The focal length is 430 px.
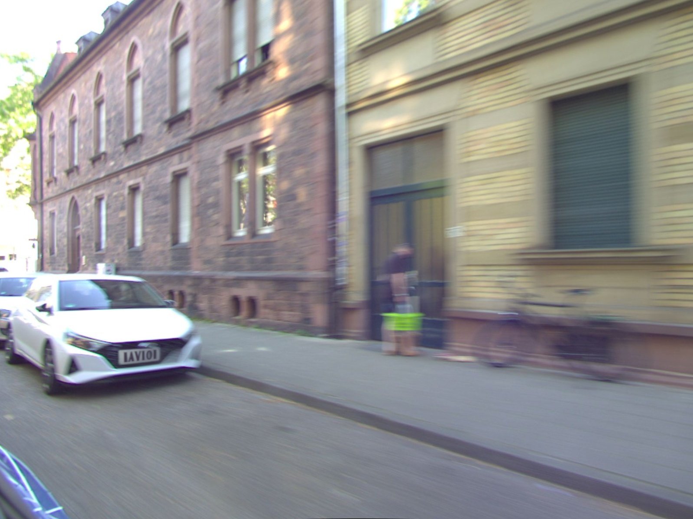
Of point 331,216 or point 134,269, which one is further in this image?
point 134,269

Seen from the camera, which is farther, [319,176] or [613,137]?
[319,176]

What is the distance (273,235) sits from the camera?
29.6ft

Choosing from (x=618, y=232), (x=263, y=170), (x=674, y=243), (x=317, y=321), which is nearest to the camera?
(x=674, y=243)

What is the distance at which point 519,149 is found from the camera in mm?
5739

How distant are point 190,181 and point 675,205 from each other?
35.4 feet

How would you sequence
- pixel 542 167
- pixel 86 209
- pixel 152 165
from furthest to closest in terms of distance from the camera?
pixel 86 209 → pixel 152 165 → pixel 542 167

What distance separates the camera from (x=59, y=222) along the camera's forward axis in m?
20.4

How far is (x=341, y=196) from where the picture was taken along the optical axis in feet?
25.6

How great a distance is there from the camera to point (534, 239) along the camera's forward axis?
18.3 ft

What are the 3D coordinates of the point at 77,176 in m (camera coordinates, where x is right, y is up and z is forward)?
(-11.27, 3.39, 18.54)

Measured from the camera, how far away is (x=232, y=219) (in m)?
10.4

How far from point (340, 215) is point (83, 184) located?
590 inches

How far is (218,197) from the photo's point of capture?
34.4ft

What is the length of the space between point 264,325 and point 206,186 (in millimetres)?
4053

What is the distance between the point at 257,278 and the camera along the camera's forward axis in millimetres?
9281

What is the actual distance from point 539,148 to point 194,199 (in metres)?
8.66

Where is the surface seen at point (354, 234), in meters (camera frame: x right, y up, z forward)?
(0.15, 0.44, 7.72)

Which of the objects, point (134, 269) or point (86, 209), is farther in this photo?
point (86, 209)

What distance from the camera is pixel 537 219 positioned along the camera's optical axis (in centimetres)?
556

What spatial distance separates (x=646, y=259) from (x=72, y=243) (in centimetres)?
2163

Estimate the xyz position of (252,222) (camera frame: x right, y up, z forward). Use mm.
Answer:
(-2083, 791, 9662)

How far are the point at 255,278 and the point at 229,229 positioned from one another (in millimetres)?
1684
